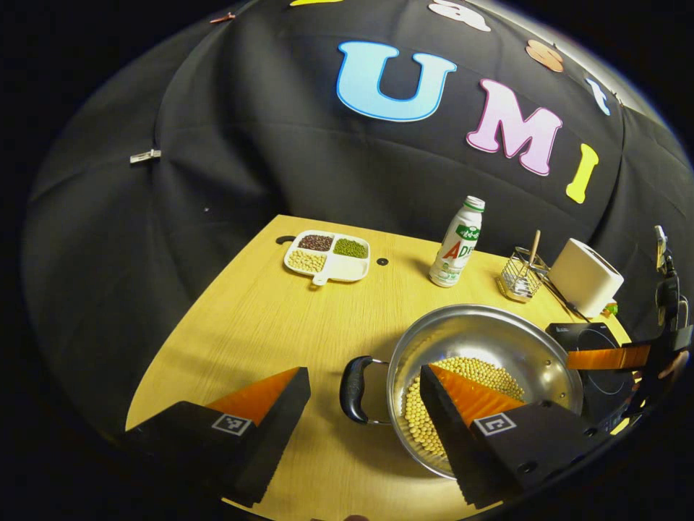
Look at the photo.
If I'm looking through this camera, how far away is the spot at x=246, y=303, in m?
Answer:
That's 0.320 metres.
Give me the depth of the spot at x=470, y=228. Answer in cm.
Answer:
36.5 centimetres.
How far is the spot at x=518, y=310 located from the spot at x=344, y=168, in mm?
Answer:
approx 578 millimetres
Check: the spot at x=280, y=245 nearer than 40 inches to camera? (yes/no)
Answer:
Yes.
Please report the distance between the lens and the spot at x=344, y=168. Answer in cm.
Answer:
Close to 56.7 centimetres.
